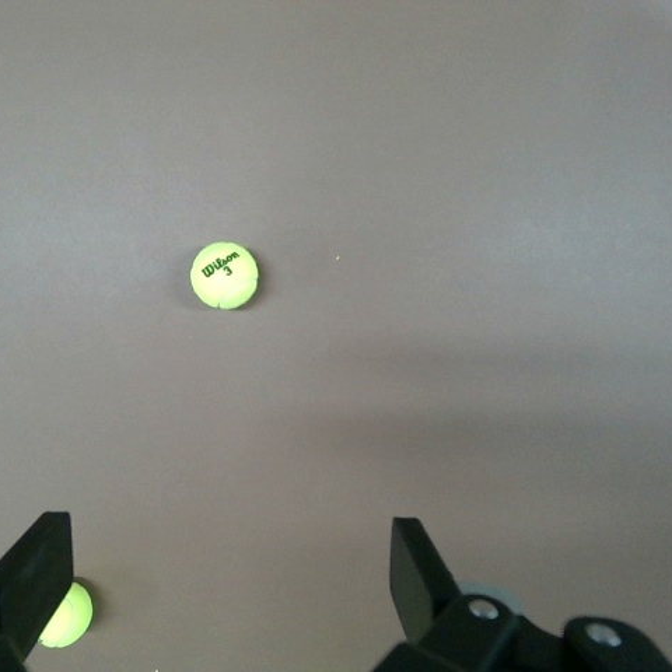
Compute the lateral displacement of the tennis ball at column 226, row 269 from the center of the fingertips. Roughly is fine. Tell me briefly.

30 mm left to line up with the tennis ball at column 226, row 269.

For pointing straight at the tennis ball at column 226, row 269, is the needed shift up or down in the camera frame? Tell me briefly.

Go up to aim at the tennis ball at column 226, row 269.

